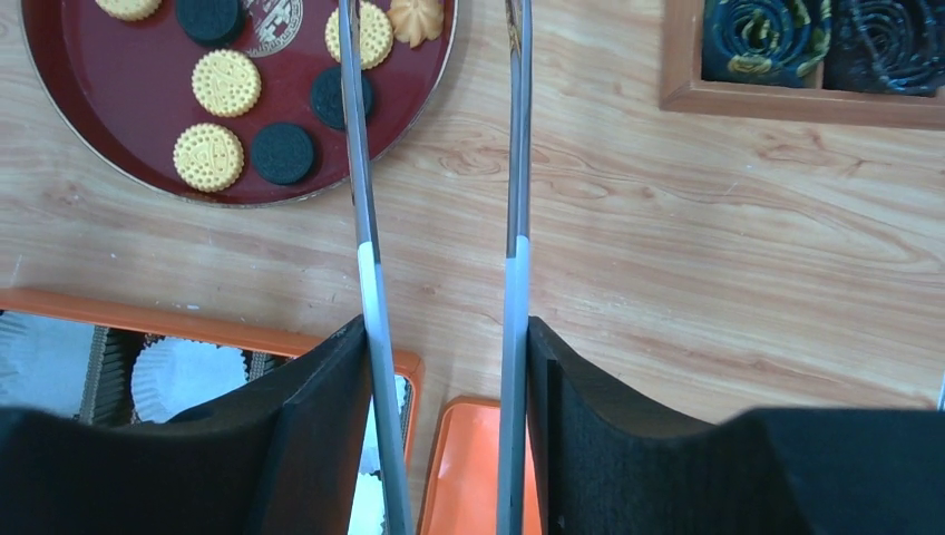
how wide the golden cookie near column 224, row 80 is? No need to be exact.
2 inches

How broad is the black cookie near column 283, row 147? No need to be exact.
2 inches

